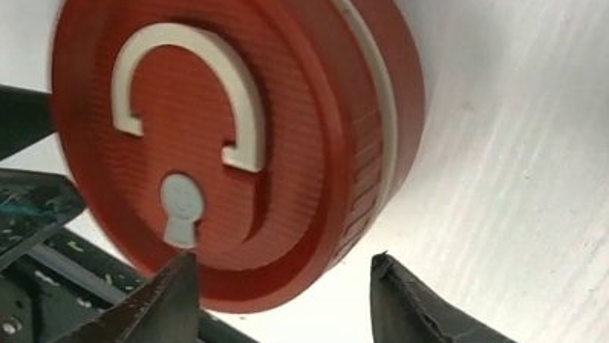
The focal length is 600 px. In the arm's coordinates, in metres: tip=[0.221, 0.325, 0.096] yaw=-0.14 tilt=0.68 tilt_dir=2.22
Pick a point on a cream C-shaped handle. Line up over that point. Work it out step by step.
Cream C-shaped handle: pixel (248, 153)
Spot straight below the gripper: (312, 235)
Offset right in the picture ≈ -0.021 m
Offset up in the picture ≈ 0.019 m
Picture right, in the arm's axes = (cos(yaw), sin(yaw)) = (cos(-0.14), sin(-0.14)) = (0.990, -0.140)
Picture up, in the arm's axes = (-sin(yaw), cos(yaw)) = (0.140, 0.990)
Move = offset right × picture right + offset up × picture up = -0.021 × (0.990, -0.140) + 0.019 × (0.140, 0.990) = (-0.018, 0.022) m
Goal = tip + move = (0.221, 0.325) + (-0.018, 0.022) = (0.203, 0.347) m
Distance to move = √((-0.018)² + 0.022²) = 0.028 m
Lined up before moving (within 0.02 m)? 0.028 ≥ 0.02, so no
